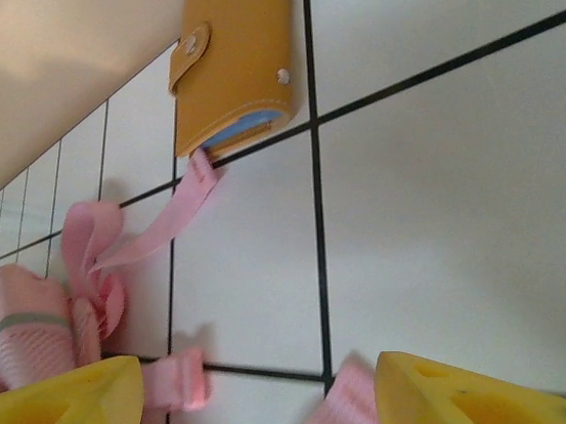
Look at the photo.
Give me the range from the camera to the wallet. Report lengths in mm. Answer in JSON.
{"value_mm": 183}

